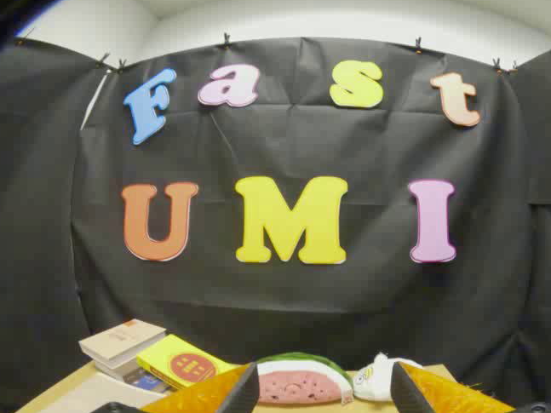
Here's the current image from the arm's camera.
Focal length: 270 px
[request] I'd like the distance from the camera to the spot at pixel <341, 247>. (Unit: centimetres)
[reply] 81.4 cm
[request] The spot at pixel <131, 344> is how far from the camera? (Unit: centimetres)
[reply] 60.1 cm
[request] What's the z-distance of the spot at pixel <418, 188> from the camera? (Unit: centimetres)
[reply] 80.9 cm
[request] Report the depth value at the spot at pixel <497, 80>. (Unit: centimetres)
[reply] 77.9 cm
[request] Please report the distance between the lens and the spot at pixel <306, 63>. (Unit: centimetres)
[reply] 94.0 cm
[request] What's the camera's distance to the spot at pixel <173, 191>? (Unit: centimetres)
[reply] 95.0 cm
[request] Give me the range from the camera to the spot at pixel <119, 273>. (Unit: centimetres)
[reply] 91.6 cm
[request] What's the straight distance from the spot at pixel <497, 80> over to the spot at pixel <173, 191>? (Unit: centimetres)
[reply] 143.1 cm
